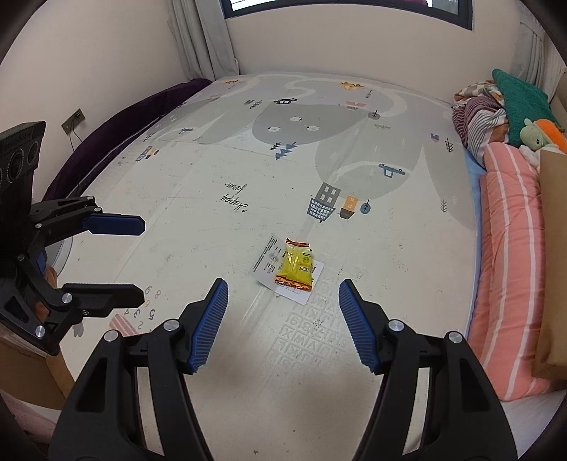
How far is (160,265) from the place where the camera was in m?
0.461

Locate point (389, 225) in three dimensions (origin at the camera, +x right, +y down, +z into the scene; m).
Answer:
(0.225, -0.007, 0.426)

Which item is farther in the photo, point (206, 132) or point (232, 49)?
point (232, 49)

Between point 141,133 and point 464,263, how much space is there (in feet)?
5.128

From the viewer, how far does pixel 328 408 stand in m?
0.261

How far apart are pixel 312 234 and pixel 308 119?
481mm

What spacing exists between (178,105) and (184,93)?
105 millimetres

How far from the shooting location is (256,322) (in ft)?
1.196

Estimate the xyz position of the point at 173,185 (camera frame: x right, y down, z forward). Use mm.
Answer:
(-343, -134, 611)

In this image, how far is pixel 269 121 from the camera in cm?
74.0

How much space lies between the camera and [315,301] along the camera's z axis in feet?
1.220

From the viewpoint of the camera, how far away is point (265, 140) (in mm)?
654

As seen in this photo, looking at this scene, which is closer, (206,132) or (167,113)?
(206,132)

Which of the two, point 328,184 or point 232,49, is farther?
point 232,49

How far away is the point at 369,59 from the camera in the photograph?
2.782 feet

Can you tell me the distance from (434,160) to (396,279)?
419mm

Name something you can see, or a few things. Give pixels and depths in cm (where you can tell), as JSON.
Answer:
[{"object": "white paper slip", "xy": [269, 264], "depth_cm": 39.7}, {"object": "yellow snack wrapper", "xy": [295, 267], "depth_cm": 38.8}, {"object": "pink striped quilt", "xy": [510, 227]}, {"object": "purple cushion", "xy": [117, 124], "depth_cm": 91.0}]

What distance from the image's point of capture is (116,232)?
0.150m
